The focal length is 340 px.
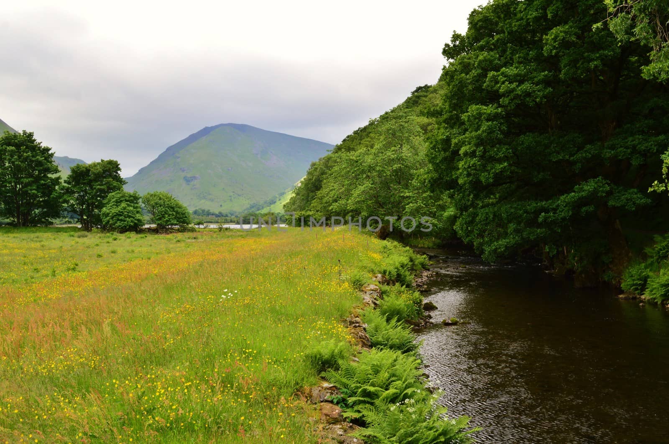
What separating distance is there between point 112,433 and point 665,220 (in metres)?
27.0

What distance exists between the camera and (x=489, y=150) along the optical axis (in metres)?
18.4

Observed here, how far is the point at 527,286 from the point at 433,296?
6350mm

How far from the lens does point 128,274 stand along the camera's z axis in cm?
1919

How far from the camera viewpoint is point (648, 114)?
17.3 metres

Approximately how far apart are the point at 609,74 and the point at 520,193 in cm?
760

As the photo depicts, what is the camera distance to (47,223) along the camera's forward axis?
74.2 meters

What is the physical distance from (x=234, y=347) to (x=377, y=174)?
3289 cm

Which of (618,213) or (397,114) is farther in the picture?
(397,114)

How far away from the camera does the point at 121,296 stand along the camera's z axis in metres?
12.8

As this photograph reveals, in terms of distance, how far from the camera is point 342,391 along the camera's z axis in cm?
692

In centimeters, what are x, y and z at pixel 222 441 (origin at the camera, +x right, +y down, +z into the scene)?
(-150, 294, 459)

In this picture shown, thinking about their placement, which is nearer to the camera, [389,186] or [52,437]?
[52,437]

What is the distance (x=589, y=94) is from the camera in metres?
19.4

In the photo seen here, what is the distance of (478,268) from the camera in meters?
28.6

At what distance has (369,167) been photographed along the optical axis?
39156mm

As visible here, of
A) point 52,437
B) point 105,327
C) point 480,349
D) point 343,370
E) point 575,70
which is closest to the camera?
point 52,437

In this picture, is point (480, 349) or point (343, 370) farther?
point (480, 349)

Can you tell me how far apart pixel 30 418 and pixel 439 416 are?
728 cm

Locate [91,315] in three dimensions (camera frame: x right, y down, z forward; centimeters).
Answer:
(-728, 281, 1029)

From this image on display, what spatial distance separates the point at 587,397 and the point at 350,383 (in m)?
5.96

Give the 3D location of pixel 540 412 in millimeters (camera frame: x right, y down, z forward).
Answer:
(4605, 4272, 7688)

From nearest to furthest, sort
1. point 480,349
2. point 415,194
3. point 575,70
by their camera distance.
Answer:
point 480,349 < point 575,70 < point 415,194
